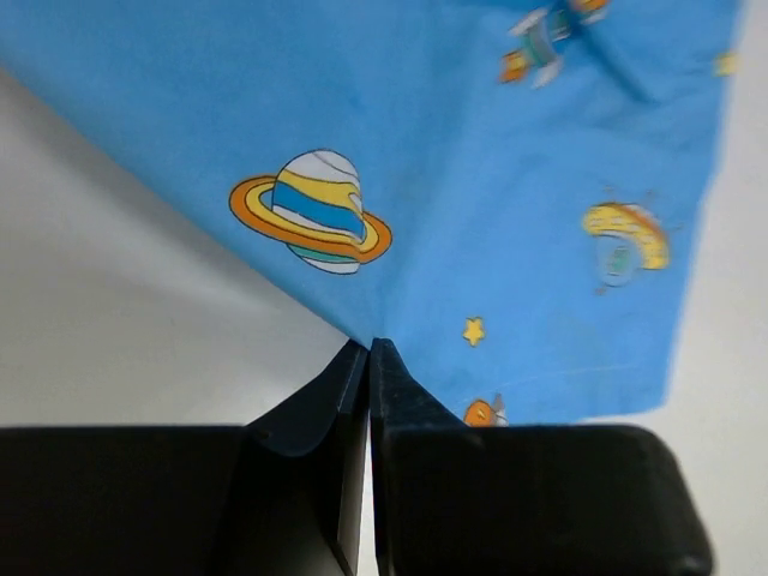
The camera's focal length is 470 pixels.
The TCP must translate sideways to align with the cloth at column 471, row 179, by 3.7 cm right.
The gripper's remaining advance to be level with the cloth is 5.9 cm.
